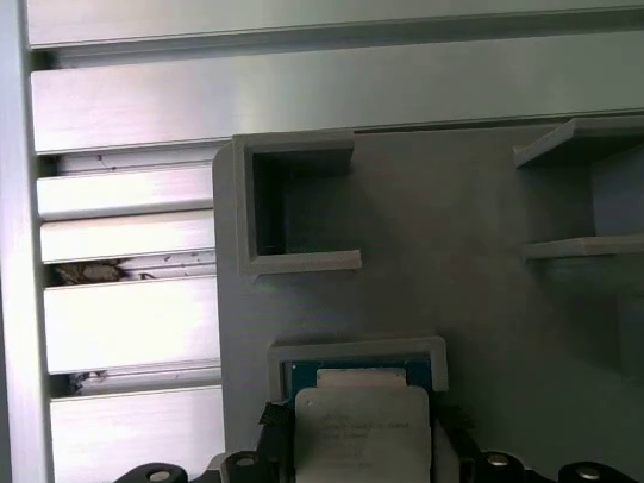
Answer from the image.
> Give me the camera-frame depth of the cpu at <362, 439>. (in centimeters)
Somewhere near 14.1 centimeters.
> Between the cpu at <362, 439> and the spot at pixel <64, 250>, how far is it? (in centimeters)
It's about 12.4 centimeters.
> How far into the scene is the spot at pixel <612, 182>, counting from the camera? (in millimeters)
Maybe 153 millimeters.
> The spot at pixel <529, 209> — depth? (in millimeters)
It's roughly 166 millimeters from the lens.
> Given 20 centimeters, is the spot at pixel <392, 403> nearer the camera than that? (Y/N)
Y
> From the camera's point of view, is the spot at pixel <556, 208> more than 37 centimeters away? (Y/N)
N
